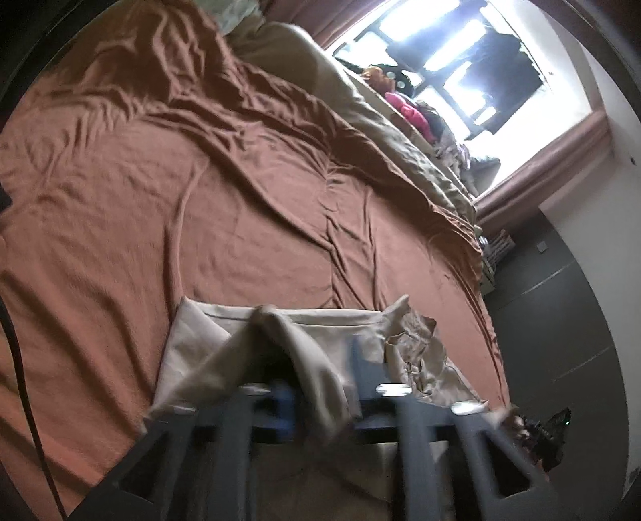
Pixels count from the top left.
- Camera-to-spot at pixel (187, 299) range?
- 19.1 centimeters
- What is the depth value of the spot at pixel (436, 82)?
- 149.8 centimeters
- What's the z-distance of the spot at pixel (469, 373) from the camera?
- 48.7 centimeters
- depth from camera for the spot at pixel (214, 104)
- 39.5 centimeters
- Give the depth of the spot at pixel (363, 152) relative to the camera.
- 64.6 centimeters
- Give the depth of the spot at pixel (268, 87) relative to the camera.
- 51.3 centimeters
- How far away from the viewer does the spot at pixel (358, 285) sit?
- 38.4 centimeters
